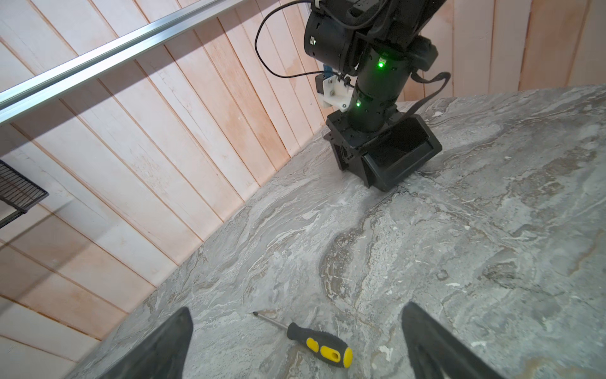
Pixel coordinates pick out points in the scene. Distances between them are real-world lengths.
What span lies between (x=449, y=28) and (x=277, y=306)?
0.621m

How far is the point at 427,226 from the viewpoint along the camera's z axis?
0.296 meters

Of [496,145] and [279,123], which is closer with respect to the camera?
[496,145]

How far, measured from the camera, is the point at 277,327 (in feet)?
0.953

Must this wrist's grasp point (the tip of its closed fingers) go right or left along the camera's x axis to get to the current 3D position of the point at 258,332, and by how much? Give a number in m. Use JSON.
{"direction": "left", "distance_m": 0.055}

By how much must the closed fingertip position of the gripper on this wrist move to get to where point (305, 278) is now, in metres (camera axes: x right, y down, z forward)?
(0.010, 0.071, 0.228)

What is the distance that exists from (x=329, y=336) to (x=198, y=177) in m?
0.438

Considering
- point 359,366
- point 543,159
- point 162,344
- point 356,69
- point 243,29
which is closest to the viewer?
point 162,344

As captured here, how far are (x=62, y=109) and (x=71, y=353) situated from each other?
452mm

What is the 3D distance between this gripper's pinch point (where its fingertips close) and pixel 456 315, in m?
0.213

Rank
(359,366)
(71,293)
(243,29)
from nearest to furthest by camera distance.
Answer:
1. (359,366)
2. (71,293)
3. (243,29)

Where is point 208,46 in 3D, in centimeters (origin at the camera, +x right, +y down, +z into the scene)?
(-20.4, -31.3, 48.6)

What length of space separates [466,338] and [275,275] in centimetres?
24.9

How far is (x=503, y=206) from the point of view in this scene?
27.1cm

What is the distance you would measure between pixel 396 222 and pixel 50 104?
0.599 metres

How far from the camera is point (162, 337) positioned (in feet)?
0.244

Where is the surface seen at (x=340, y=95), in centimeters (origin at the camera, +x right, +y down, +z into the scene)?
(6.6, -14.2, 33.0)

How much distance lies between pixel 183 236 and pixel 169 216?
58 millimetres

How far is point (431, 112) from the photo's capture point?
0.480 m

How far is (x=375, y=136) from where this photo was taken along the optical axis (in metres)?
0.292

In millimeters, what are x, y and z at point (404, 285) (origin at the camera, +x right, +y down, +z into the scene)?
(129, 105, 257)

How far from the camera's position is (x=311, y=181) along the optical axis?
0.497 metres

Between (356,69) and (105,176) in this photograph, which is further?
(105,176)

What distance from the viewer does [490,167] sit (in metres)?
0.318

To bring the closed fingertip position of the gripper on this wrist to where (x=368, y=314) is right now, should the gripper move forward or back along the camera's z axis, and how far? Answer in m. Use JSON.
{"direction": "forward", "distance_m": 0.158}

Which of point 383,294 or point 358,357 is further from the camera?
point 383,294

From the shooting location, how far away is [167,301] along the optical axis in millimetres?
423
